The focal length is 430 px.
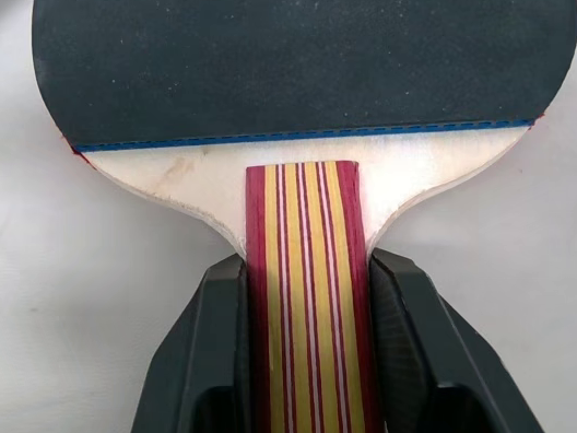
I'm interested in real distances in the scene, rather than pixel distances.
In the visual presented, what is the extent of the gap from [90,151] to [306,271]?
59 mm

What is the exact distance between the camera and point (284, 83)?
103mm

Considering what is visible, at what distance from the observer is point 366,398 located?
0.253 ft

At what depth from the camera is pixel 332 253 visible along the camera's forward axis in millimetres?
86

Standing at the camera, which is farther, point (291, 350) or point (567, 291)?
point (567, 291)

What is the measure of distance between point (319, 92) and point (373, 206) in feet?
0.099

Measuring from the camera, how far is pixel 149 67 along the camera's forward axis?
10.5 cm

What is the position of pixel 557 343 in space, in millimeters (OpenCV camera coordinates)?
(63, 30, 103)

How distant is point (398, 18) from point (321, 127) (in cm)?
3.4

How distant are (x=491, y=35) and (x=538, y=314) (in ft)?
0.224

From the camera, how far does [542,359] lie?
10.2cm

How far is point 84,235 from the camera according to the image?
108 millimetres

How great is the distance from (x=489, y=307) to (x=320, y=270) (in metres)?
0.049

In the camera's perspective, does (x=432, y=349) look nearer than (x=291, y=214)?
Yes

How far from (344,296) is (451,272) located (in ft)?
0.133

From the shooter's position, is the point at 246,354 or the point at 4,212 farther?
the point at 4,212

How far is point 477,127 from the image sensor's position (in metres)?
0.104

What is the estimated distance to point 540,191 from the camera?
0.117 metres

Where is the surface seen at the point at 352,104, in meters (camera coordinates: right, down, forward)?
(0.015, -0.026, 0.103)

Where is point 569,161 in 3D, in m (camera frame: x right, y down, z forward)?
(0.075, -0.015, 0.120)

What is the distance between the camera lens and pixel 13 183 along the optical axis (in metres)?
0.111
